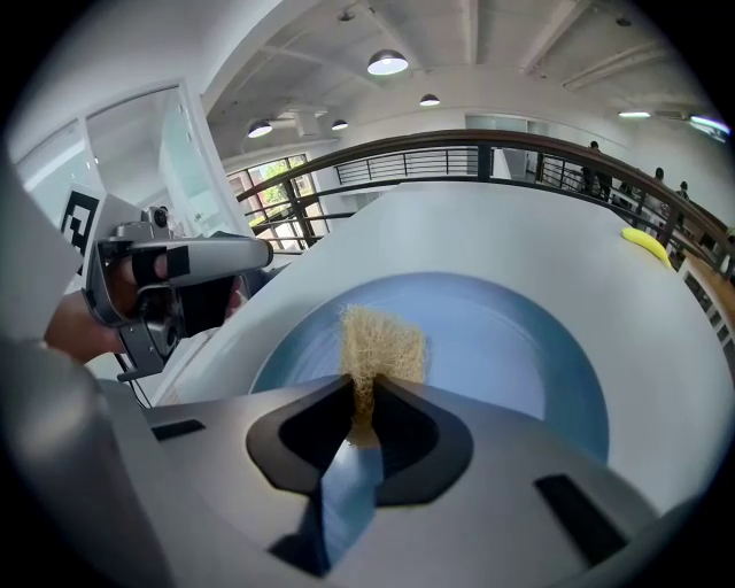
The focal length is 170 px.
the sponge @ (384, 343) distance from viewpoint: 11.2 cm.
the plate @ (505, 346) distance from viewpoint: 12.4 cm.
the spot at pixel (408, 146) distance from viewpoint: 72.3 cm.
